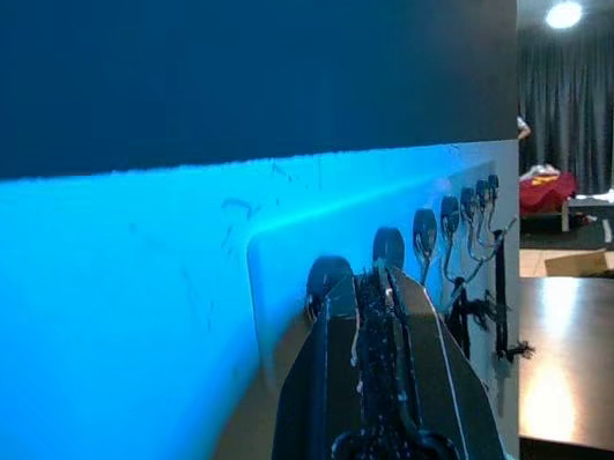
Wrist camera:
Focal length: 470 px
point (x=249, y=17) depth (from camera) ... 4.2 inches
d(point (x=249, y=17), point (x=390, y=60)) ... 3.4 inches
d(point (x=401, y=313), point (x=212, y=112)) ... 2.1 inches
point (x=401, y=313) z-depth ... 3.3 inches
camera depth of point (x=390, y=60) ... 7.0 inches
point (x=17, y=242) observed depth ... 2.5 inches
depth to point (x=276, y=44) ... 4.5 inches
